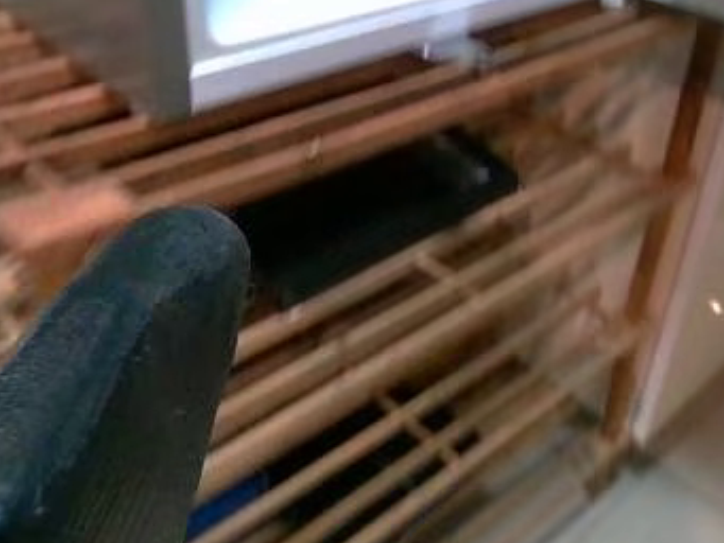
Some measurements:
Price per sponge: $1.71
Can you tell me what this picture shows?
A blurry, tilted close-up of a wooden slatted rack with dark items on its shelves, a pale object on top, and a dark gripper finger at the lower left.
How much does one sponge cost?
$1.71
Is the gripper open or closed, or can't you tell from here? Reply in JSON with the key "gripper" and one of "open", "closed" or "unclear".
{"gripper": "unclear"}
Between the wooden rack at pixel <395, 338> and the surface at <196, 242>, which is further from where the shot was taken?
The wooden rack at pixel <395, 338>.
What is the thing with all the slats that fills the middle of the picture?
A wooden slatted rack
